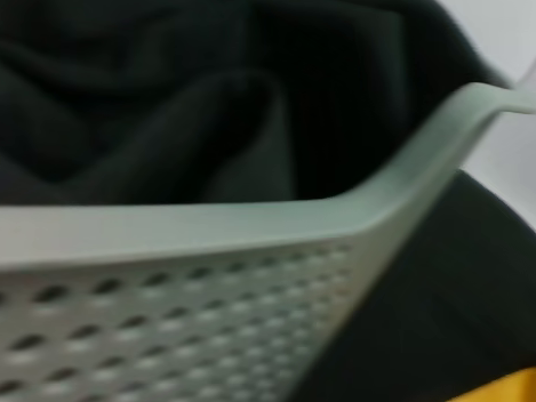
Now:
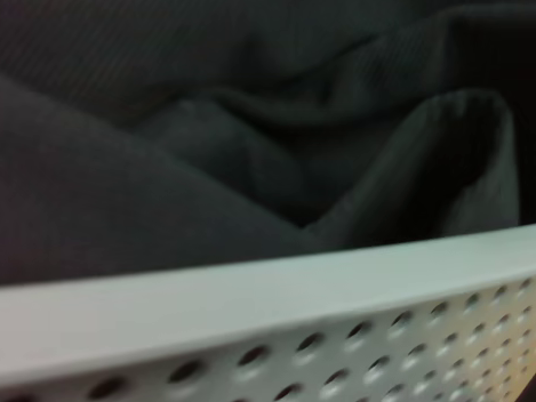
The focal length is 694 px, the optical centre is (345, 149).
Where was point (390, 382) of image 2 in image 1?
[146, 340]
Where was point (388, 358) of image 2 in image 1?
[143, 317]
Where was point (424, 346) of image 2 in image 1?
[184, 308]
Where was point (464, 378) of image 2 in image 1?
[233, 343]
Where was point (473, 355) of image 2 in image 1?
[241, 321]
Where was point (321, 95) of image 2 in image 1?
[116, 61]
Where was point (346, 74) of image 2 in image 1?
[144, 44]
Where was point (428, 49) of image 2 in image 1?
[228, 30]
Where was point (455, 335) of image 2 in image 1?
[219, 299]
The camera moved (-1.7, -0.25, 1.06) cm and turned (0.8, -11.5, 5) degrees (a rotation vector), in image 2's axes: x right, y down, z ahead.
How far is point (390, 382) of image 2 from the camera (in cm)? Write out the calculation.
In image 1: (146, 340)
Lens distortion: small
With the camera's turn undone = (146, 340) rotated by (-0.8, 11.5, -5) degrees = (307, 354)
Parallax in x = 307 − 390 = -83 px
Pixels from centre = 307 − 345 = -38 px
Depth = (focal length × move right − pixels from centre × move ahead) ÷ parallax = (694 × (-1.7) − (-38) × 1.06) ÷ (-83) = (-1179.8 − (-40.28)) ÷ (-83) = -1139.52 ÷ (-83) = 13.7 cm
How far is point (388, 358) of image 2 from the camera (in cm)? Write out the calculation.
In image 1: (143, 317)
Lens distortion: small
With the camera's turn undone = (143, 317) rotated by (-0.8, 11.5, -5) degrees = (302, 332)
Parallax in x = 302 − 388 = -86 px
Pixels from centre = 302 − 345 = -43 px
Depth = (focal length × move right − pixels from centre × move ahead) ÷ parallax = (694 × (-1.7) − (-43) × 1.06) ÷ (-86) = (-1179.8 − (-45.58)) ÷ (-86) = -1134.22 ÷ (-86) = 13.2 cm
